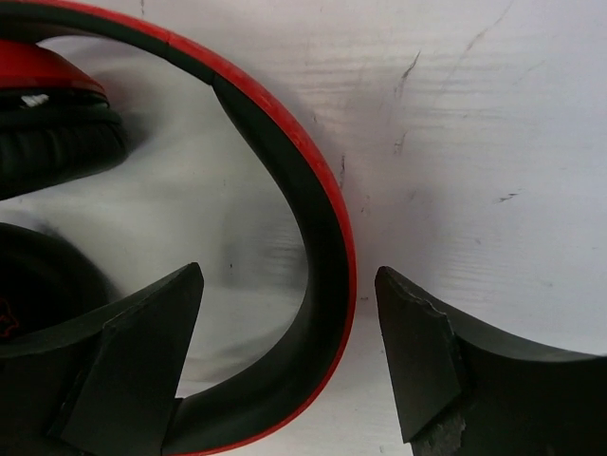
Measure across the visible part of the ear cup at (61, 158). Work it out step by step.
True size ≈ 1.8 cm
Endpoints: (59, 125), (64, 182)
Size in pixels = √((64 - 59)² + (182 - 125)²) = 57 px
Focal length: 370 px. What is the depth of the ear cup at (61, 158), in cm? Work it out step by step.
Distance = focal length × true size / size in pixels = 370 × 1.8 / 57 = 11.7 cm
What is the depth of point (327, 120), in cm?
14.3
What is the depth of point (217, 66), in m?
0.105
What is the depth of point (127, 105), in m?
0.157
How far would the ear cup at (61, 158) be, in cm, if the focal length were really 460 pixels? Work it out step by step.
Distance = focal length × true size / size in pixels = 460 × 1.8 / 57 = 14.5 cm
